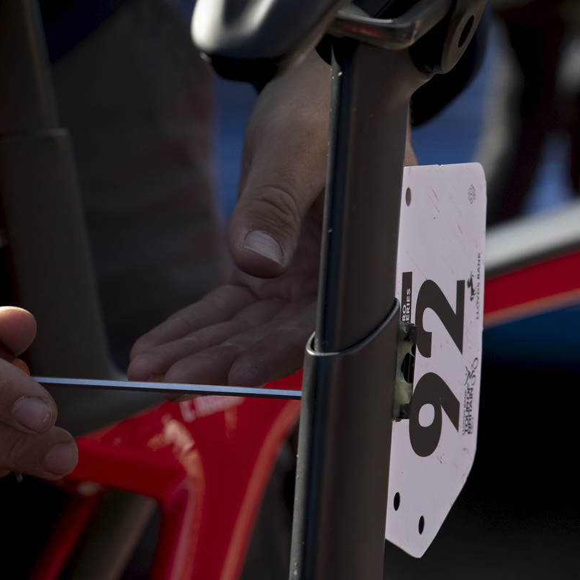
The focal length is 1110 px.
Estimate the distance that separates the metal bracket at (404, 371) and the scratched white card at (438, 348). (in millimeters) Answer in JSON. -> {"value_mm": 58}
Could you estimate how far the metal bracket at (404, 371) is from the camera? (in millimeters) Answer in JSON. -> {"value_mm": 453}
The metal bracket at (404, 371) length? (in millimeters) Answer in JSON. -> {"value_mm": 39}
